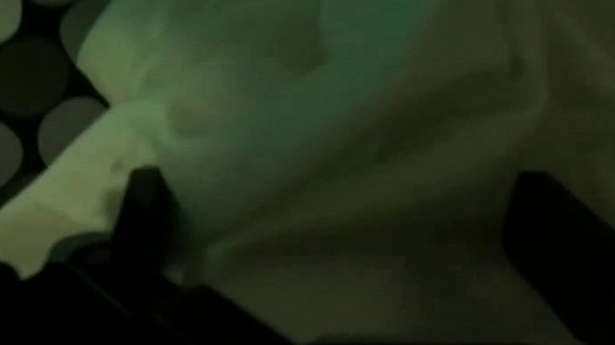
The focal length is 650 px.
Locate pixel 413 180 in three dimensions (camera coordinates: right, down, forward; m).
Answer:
(0.025, 0.002, 0.162)

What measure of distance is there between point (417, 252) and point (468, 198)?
1.8cm

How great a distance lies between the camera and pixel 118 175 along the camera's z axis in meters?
0.169

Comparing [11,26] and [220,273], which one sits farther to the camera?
[11,26]

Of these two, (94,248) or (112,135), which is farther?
(112,135)

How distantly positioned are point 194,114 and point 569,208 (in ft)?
0.292

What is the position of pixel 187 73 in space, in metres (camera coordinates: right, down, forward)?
(-0.034, -0.028, 0.179)

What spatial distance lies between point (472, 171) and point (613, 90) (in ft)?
0.145

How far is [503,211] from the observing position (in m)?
0.173

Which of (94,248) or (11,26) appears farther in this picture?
(11,26)

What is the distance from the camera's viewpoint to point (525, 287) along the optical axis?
0.175 metres

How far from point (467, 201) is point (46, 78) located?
0.481 feet

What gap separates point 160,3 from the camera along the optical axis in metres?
0.193

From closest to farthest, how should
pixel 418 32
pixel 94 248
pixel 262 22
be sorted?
pixel 94 248 → pixel 418 32 → pixel 262 22

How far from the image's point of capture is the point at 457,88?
0.161 m

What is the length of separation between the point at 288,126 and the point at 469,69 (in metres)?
0.045

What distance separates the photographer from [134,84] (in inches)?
7.60

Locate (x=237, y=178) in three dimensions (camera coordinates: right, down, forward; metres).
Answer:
(-0.017, 0.001, 0.153)

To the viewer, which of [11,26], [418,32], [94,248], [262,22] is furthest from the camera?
[11,26]

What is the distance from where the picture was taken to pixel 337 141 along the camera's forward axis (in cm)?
15.3

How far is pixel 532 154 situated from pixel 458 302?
0.041 m

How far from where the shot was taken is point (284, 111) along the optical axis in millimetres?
157

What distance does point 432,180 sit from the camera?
163 millimetres
